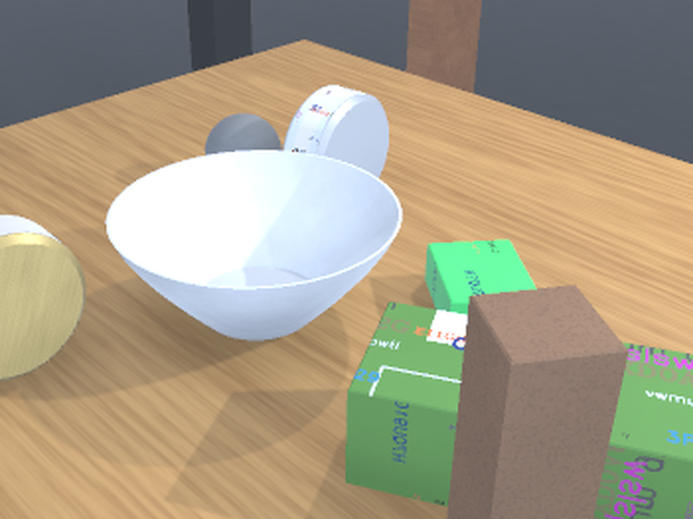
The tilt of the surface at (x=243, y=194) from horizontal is 54 deg.
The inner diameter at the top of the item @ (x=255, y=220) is 16.2 cm.
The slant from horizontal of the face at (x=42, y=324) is 90 deg.
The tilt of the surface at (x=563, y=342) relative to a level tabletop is 0 deg.
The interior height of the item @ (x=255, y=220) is 6.0 cm.
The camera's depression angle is 31 deg.
